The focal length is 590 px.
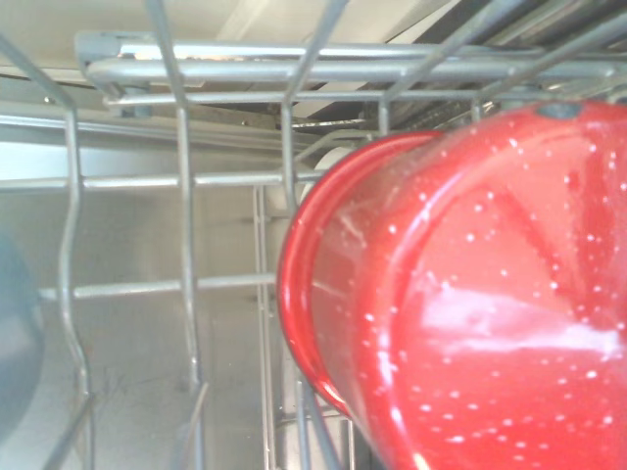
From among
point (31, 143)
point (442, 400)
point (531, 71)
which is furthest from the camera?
point (31, 143)

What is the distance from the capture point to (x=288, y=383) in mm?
502

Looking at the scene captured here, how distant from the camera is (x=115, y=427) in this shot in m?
0.425

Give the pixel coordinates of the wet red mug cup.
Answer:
(470,294)

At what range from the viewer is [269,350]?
493 millimetres

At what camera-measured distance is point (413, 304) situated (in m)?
0.109

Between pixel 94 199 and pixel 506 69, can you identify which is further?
pixel 94 199

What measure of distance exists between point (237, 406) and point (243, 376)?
0.081 ft

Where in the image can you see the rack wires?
(185,176)

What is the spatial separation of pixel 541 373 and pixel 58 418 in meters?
0.379

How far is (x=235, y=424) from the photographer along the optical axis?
18.95 inches

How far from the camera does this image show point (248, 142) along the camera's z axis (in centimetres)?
47.8

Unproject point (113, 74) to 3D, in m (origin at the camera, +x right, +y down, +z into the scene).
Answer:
(-0.056, -0.044, 0.160)

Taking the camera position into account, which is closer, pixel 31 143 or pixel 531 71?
pixel 531 71

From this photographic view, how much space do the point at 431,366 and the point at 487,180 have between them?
36mm

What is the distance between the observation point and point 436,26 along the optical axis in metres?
0.348

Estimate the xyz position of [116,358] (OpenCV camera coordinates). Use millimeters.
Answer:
(-148, 87, 426)

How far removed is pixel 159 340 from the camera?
44.0 centimetres
